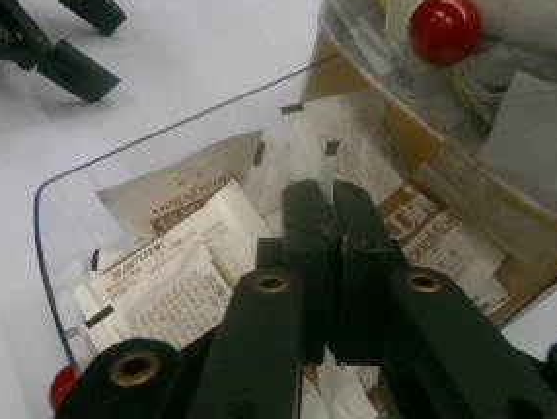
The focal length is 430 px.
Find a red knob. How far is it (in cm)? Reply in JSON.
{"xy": [443, 28], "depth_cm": 9.8}
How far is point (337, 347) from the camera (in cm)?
8.2
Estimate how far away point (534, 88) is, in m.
0.100
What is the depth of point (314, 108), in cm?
18.3
